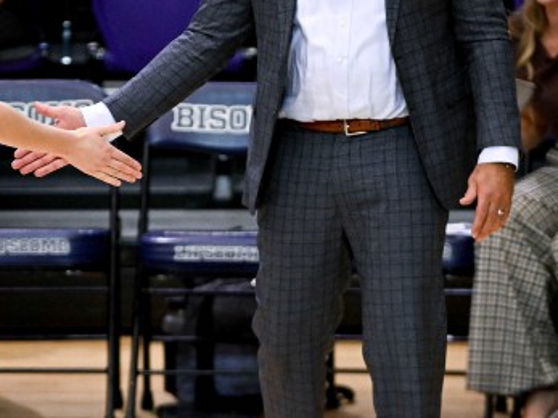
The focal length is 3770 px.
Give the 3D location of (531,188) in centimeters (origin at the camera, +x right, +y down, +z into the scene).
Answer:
(77, -6, 1151)

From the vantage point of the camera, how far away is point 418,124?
24.7 feet

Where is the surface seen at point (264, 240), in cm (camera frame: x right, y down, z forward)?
(-3, 7, 789)

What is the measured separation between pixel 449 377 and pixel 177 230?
4.89 ft

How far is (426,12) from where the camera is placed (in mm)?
7554

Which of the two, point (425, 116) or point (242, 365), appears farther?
point (242, 365)

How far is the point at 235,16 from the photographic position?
794cm

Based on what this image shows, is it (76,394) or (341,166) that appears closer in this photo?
(341,166)

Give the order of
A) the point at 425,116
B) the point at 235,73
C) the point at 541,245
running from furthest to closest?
1. the point at 235,73
2. the point at 541,245
3. the point at 425,116

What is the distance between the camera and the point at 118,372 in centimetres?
1143

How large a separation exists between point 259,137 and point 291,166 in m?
0.10

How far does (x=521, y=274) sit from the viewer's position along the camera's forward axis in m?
11.2

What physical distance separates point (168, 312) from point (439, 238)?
4625 mm

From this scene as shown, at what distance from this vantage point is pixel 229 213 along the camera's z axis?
1330 cm

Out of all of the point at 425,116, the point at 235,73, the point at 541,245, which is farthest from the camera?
the point at 235,73

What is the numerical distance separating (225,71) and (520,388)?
2884 mm

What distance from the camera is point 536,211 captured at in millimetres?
11357

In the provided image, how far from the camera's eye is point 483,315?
11.2 metres

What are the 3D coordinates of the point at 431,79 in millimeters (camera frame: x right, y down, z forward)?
(305, -259, 7535)

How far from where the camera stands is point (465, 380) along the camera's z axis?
12248 millimetres

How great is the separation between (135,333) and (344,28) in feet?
13.0

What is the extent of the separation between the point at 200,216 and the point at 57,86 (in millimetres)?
1619

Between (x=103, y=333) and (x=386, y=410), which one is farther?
(x=103, y=333)
